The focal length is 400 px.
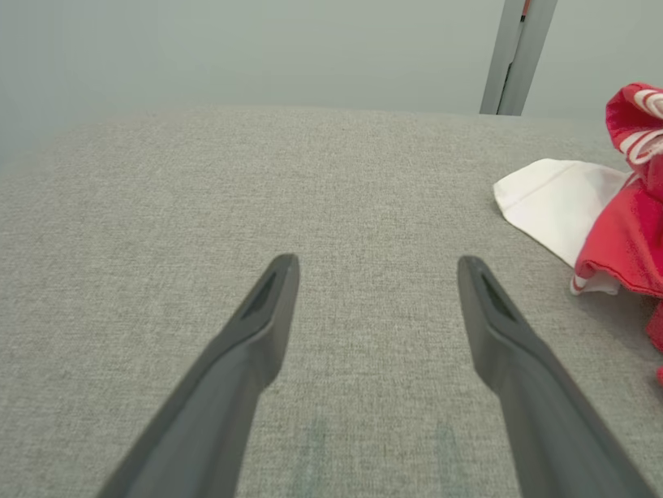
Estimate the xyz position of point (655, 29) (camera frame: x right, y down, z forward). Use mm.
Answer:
(504, -343, 547)

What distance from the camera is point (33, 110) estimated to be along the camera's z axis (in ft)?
2.30

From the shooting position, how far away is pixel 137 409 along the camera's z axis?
0.16 meters

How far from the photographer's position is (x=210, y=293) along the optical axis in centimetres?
20.4

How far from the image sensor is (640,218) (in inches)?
7.27

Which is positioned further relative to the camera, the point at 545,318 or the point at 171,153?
the point at 171,153

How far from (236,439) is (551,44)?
717mm

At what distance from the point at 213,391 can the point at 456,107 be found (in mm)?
685

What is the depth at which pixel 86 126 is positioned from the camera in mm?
377

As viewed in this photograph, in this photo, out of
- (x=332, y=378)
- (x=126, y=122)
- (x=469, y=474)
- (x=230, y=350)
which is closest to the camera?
(x=230, y=350)

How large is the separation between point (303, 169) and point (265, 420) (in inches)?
7.02

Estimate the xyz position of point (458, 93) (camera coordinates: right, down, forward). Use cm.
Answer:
(21.5, -26.3, 64.0)

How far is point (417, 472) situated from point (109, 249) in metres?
0.20

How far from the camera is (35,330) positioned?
0.19 m

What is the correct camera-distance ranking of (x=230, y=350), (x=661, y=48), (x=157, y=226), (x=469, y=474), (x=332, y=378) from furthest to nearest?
(x=661, y=48) → (x=157, y=226) → (x=332, y=378) → (x=469, y=474) → (x=230, y=350)

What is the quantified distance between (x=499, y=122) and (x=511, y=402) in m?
0.34

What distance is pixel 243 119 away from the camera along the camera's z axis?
1.189 feet

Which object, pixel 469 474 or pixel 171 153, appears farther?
pixel 171 153

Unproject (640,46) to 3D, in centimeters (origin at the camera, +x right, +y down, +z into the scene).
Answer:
(49.2, -32.3, 56.5)

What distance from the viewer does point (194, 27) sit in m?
0.60

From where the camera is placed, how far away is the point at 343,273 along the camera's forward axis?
209mm

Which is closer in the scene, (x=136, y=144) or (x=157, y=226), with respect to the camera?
(x=157, y=226)

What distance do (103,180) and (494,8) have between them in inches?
22.56
